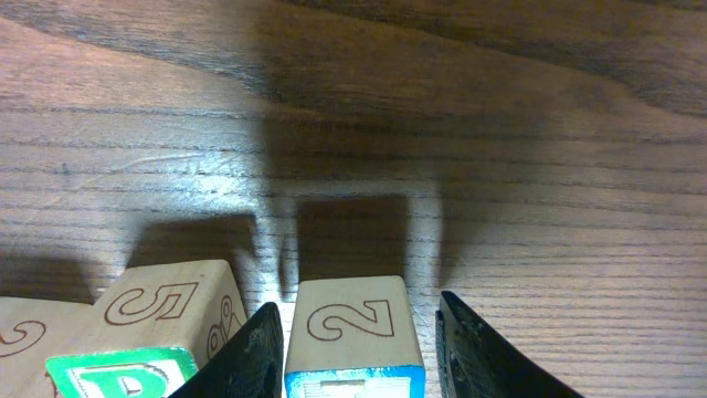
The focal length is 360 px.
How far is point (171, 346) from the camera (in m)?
0.072
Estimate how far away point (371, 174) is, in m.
0.088
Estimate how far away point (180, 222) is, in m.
0.092
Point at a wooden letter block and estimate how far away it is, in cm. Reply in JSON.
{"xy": [355, 358], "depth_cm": 7.6}
